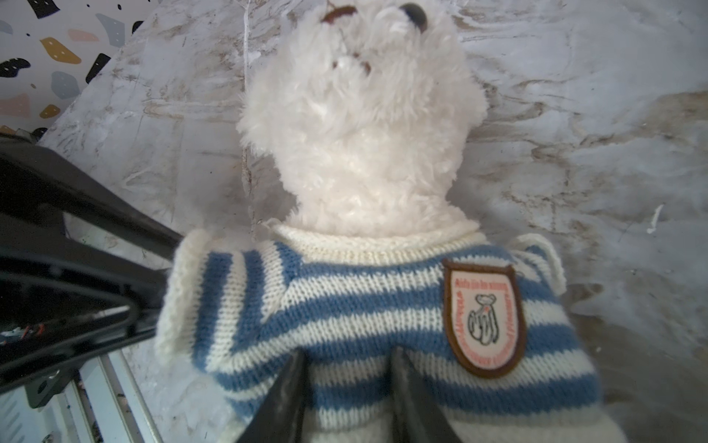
[INFO] larger camera distance the badge @ [482, 319] or the surface at [60, 86]: The surface at [60, 86]
[INFO] the blue-and-white striped shirt @ [345, 306] z distance from camera: 8.8 cm
[INFO] excess range of the surface at [194, 145] relative to the surface at [515, 364]: 18.5 cm
[INFO] d(the badge @ [482, 319], the surface at [385, 426]): 4.7 cm
[INFO] the surface at [533, 15] camera depth: 19.9 cm
[INFO] true distance the surface at [533, 15] to the blue-and-white striped shirt @ [345, 306]: 25.9 cm
[INFO] depth at the surface at [385, 426]: 8.4 cm
